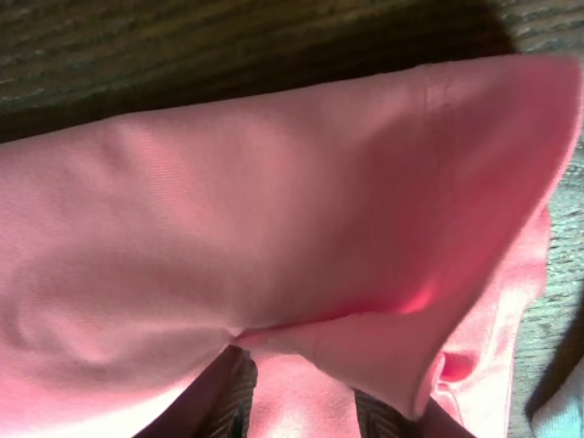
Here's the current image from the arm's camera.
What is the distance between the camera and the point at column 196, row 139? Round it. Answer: Around 7 cm.
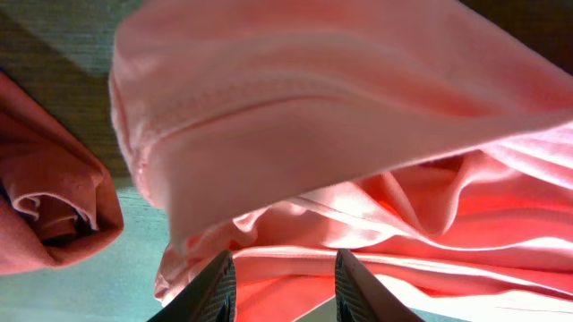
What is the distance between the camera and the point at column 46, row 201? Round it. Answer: Around 11 cm.
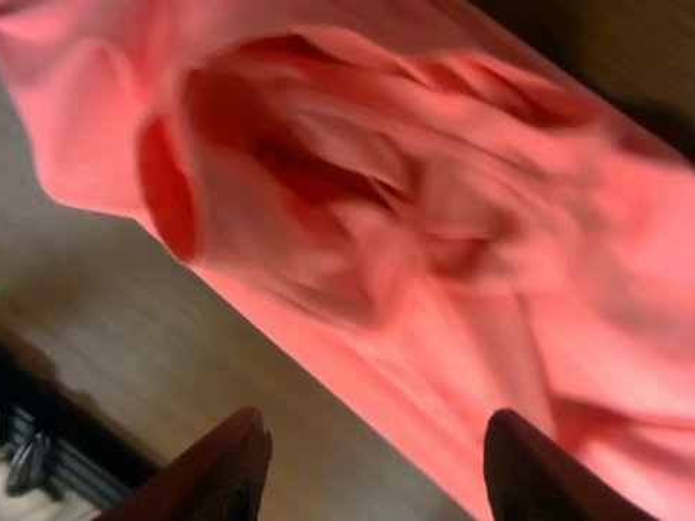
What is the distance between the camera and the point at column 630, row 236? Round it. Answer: Around 15 cm.
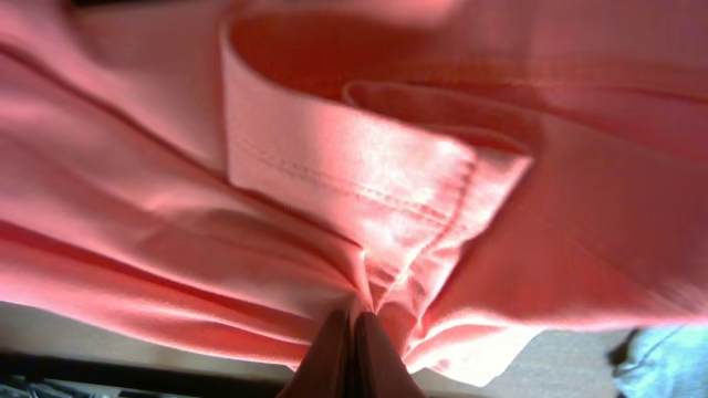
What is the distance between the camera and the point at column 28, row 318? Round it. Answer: Around 27 cm.
